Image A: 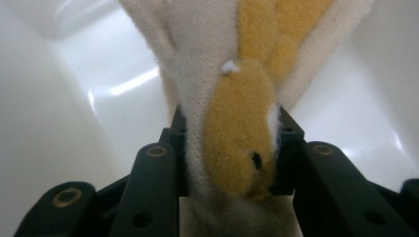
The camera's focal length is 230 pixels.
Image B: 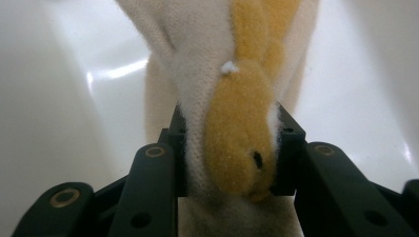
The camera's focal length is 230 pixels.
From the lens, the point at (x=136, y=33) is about 14.9 centimetres away.
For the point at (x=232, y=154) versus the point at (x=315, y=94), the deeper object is the point at (x=315, y=94).
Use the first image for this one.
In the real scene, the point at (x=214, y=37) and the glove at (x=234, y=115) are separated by 3.0 centimetres, point to point.
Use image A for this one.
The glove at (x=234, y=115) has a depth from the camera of 7.9 centimetres.
